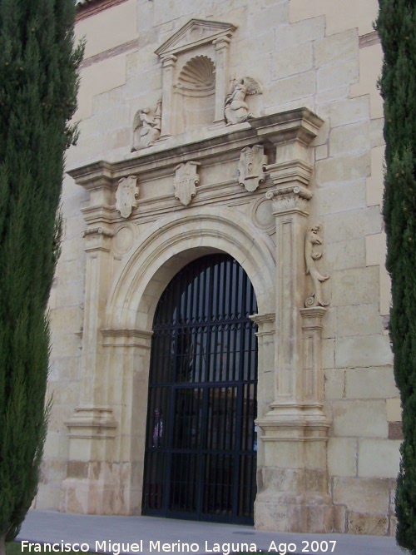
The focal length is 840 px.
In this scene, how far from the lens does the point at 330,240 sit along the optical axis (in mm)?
9516

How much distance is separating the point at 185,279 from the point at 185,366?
1.19 m

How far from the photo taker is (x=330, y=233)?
9539 millimetres

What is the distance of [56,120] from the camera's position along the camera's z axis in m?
6.93

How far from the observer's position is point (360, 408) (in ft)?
29.2

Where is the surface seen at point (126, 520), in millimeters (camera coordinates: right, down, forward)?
(-975, 2920, 10102)

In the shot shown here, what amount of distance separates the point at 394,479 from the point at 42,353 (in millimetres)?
4090

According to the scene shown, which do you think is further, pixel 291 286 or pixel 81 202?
pixel 81 202

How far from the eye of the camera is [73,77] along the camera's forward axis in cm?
711

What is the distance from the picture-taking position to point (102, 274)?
11.5m

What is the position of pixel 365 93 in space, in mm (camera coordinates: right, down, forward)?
(1792, -2090, 9555)

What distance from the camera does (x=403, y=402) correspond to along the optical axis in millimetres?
6133

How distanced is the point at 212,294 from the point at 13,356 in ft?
16.5

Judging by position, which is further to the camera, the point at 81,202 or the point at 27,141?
the point at 81,202

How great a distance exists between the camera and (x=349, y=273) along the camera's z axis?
9.30 metres

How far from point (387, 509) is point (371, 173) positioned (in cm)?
360

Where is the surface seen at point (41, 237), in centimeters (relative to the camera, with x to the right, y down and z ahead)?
(-130, -31, 656)

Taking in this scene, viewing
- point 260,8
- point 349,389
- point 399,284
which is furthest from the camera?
point 260,8

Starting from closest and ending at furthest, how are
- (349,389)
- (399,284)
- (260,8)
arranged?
(399,284) → (349,389) → (260,8)

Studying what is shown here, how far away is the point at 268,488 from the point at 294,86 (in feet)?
15.6

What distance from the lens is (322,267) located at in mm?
9500

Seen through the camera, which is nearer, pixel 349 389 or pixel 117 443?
pixel 349 389

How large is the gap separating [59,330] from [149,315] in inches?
60.2
